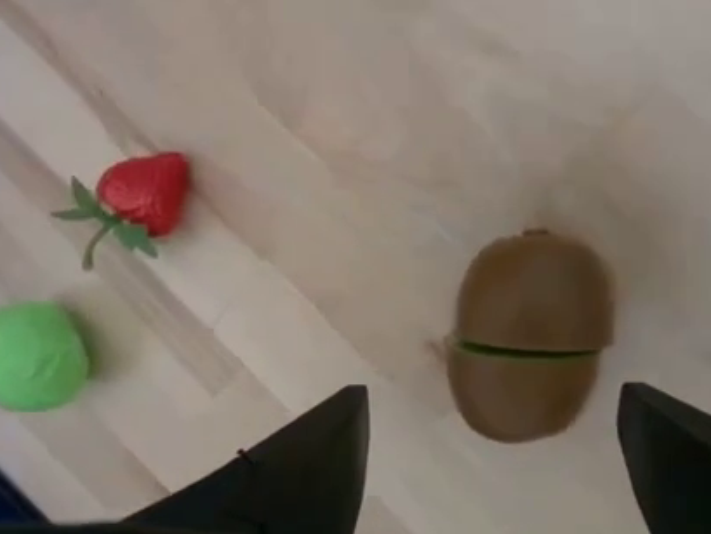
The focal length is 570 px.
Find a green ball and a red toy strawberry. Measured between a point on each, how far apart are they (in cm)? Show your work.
Green ball: pixel (25, 348), depth ≈ 24.0 cm
Red toy strawberry: pixel (145, 183), depth ≈ 21.1 cm
Offset in the image plane ≈ 9.3 cm
Depth offset = 24.0 - 21.1 = 2.9 cm
Total distance = √(offset in the image plane² + depth offset²) = √(9.3² + 2.9²) = 9.7 cm
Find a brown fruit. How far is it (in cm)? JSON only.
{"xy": [534, 307], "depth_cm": 16.0}
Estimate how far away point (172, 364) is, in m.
0.26
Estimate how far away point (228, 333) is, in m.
0.25
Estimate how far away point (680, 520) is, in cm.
8.3
